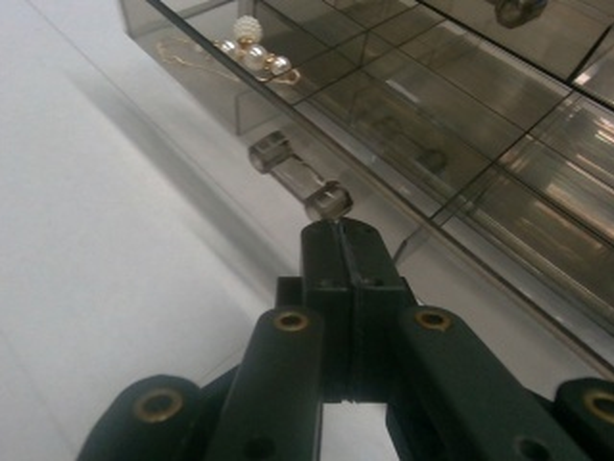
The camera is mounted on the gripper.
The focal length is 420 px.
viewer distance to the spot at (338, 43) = 18.7 centimetres
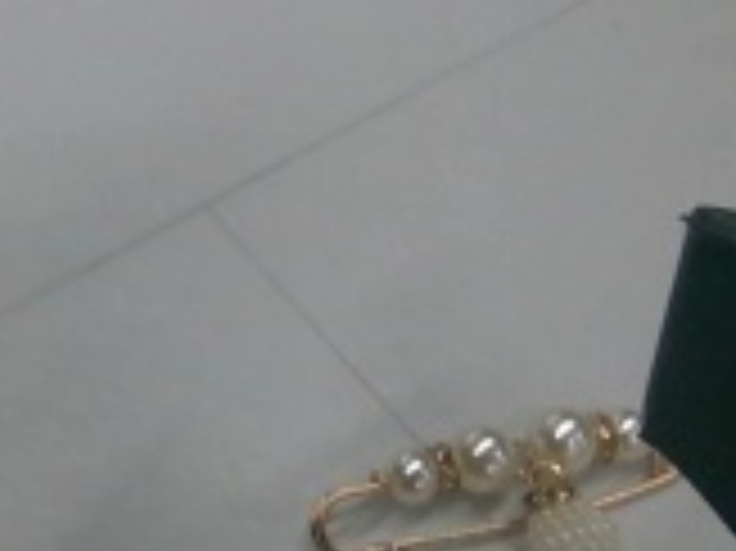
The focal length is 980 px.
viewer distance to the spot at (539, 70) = 20.1 centimetres
